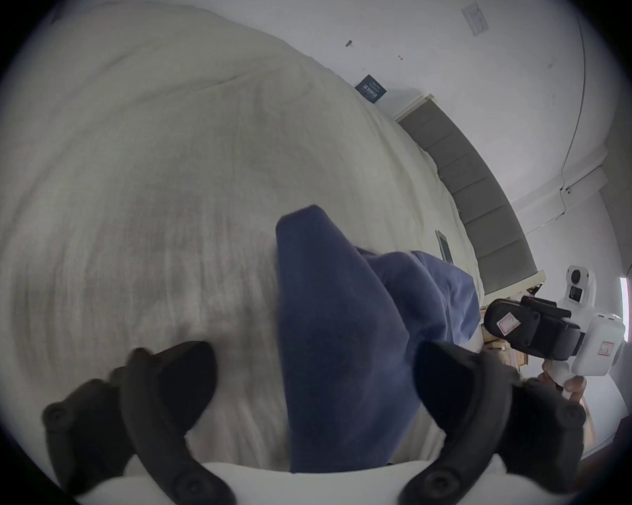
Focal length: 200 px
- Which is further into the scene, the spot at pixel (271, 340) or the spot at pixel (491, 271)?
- The spot at pixel (491, 271) lies farther out.
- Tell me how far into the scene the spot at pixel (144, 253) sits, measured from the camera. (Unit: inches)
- Maybe 3.1 inches.
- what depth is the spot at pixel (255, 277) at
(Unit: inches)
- Its depth is about 4.7 inches.
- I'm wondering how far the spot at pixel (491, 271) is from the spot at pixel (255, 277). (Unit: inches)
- Around 37.0 inches.
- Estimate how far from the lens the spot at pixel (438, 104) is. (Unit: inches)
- Around 38.9 inches.
